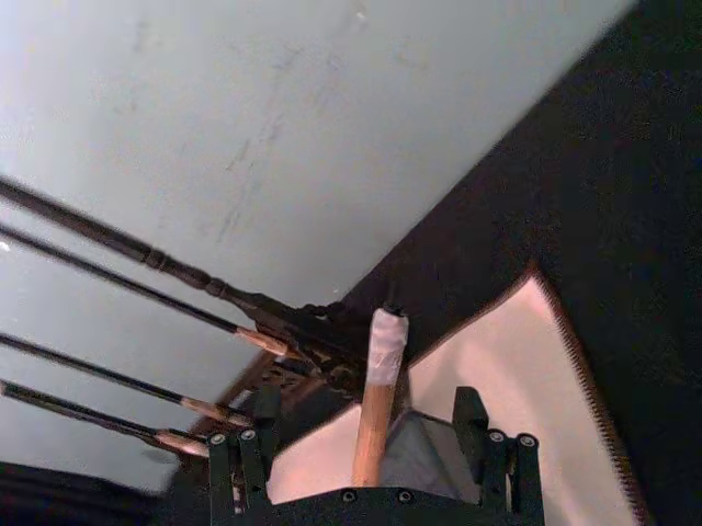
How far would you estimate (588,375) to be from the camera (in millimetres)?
210

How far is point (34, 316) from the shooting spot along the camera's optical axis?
0.57m

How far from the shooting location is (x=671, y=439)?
0.564 feet

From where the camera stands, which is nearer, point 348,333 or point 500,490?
point 500,490

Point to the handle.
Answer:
[375, 421]

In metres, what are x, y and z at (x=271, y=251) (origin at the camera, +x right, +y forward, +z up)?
(-0.085, 0.478, 0.013)

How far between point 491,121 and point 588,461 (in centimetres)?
27.4

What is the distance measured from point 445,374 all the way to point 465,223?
0.13 meters

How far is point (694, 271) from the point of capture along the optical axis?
0.19m

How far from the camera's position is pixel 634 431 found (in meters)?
0.18

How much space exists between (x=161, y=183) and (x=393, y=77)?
0.791ft

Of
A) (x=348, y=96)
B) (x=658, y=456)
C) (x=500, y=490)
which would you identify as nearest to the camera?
(x=500, y=490)

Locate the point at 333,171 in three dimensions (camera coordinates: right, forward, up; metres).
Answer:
(-0.014, 0.406, 0.086)

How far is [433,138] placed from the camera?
1.246ft

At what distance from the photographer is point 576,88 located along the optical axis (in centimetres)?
31.2

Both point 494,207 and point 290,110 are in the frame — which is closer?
point 494,207

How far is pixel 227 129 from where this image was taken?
37.9 cm

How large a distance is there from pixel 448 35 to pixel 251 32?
148mm
